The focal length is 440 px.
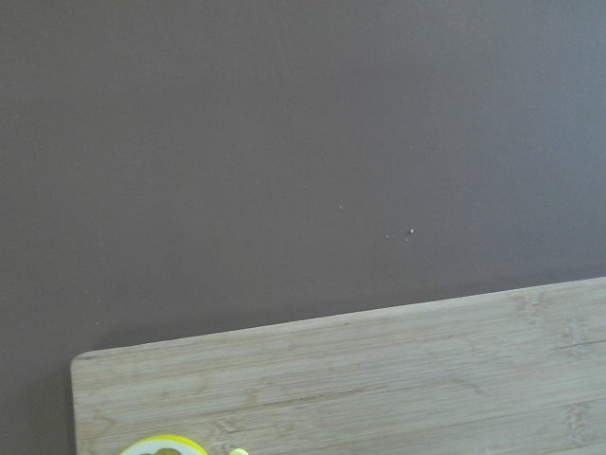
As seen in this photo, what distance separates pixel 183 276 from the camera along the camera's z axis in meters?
0.247

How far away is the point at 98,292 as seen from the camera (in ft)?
0.794

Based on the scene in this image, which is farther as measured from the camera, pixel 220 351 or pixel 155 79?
pixel 155 79

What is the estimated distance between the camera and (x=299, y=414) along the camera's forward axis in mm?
228

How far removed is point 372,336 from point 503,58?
0.639 ft

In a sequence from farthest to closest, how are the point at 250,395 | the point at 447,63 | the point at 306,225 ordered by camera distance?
the point at 447,63
the point at 306,225
the point at 250,395

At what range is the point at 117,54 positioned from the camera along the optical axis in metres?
0.263

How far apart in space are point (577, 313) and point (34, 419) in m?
0.304

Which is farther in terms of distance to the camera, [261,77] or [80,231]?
[261,77]

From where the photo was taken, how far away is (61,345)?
0.775 ft

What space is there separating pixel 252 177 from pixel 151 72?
0.289 feet

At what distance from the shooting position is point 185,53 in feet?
0.873

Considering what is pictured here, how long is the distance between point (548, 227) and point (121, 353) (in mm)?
253

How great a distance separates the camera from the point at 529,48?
28.3 centimetres

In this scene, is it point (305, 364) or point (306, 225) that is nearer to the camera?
point (305, 364)

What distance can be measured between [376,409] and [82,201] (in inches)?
7.79

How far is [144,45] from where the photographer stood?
0.869 ft

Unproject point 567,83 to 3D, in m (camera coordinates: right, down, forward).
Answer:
(0.170, -0.094, 0.282)

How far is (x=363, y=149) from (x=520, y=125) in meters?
0.101

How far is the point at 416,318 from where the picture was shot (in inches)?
9.53

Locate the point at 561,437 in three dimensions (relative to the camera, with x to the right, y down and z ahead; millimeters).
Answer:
(143, 114, 242)

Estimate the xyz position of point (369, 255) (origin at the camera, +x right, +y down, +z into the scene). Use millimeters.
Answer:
(39, 15, 257)

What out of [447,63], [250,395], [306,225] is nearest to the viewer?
[250,395]
